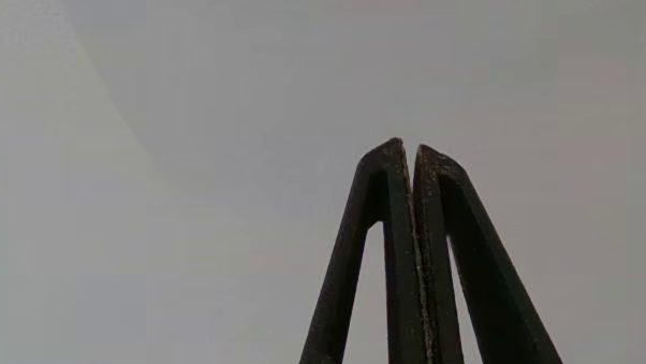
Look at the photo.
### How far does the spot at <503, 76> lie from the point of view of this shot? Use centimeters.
27.2 centimeters

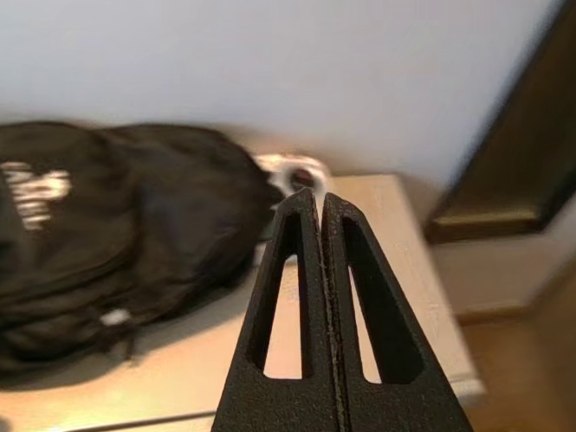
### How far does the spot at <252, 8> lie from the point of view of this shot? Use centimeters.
62.6 centimeters

